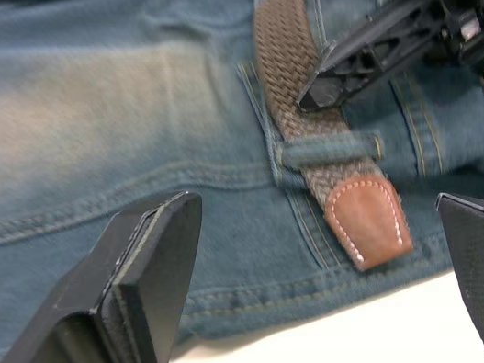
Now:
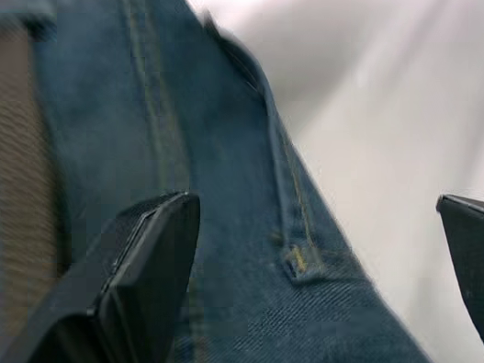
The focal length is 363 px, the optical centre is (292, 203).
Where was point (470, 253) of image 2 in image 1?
on the gripper
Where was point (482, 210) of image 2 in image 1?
on the gripper
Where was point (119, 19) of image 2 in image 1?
out of view
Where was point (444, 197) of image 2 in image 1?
on the gripper
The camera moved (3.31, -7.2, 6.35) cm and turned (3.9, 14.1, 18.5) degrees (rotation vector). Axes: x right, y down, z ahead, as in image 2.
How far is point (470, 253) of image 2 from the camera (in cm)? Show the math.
Match in image 1: it moves with the camera, so can't triangulate
Depth by eye ~ 8.6 cm
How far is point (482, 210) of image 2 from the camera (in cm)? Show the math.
Match in image 1: it moves with the camera, so can't triangulate
Depth by eye ~ 8.2 cm
